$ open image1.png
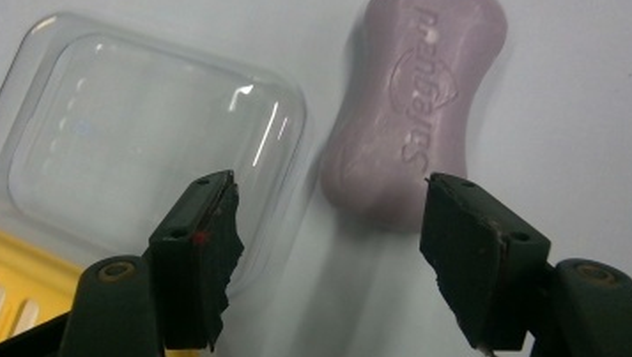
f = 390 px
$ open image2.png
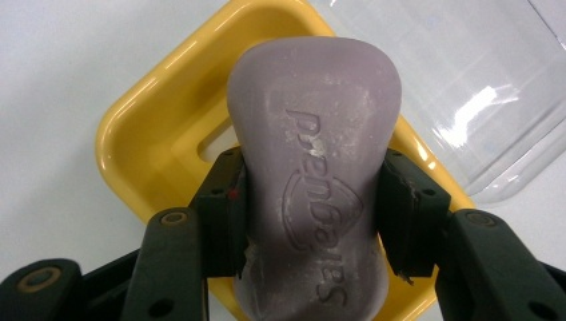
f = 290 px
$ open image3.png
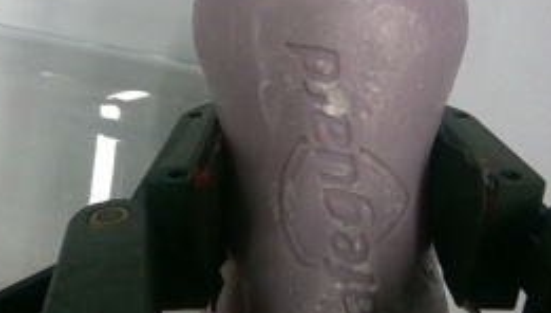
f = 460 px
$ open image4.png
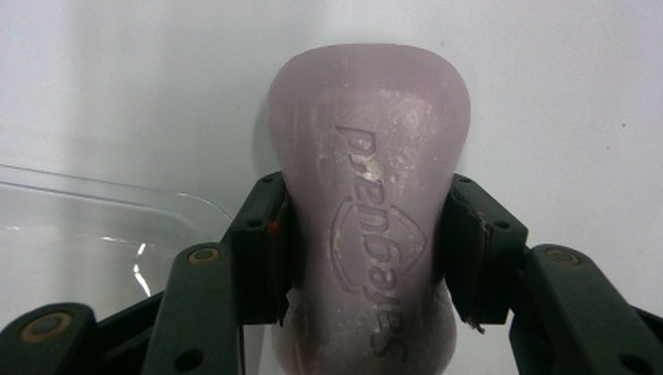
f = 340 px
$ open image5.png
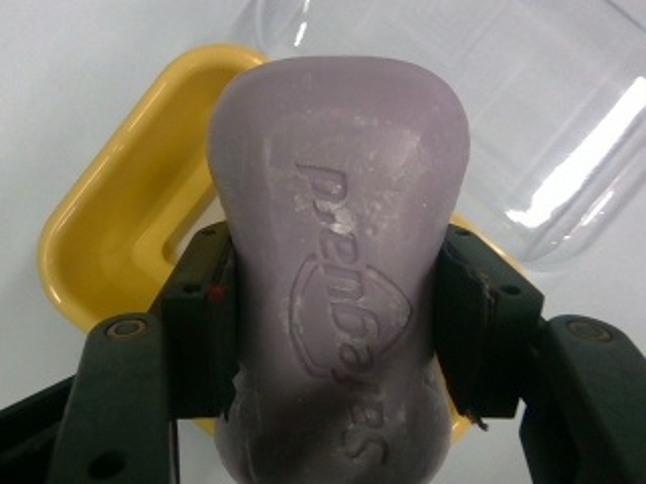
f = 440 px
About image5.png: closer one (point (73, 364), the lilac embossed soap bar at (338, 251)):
the lilac embossed soap bar at (338, 251)
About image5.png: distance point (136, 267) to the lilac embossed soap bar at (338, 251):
9.9 cm
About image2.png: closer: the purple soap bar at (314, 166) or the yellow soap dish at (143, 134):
the purple soap bar
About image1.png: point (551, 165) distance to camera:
15.2 cm
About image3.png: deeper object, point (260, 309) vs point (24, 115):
point (24, 115)
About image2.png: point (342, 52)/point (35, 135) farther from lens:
point (35, 135)
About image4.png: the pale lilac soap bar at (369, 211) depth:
7.0 cm
